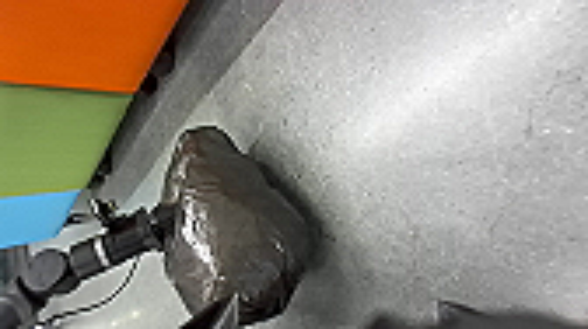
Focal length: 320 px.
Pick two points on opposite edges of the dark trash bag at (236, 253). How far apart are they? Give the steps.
Real size ≈ 27.4 cm
Edges: (169, 175), (283, 307)
Apparent size = sqrt((283 - 169)^2 + (307 - 175)^2) = 174 px
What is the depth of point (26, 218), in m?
1.231
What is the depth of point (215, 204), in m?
0.463
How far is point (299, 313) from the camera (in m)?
0.601
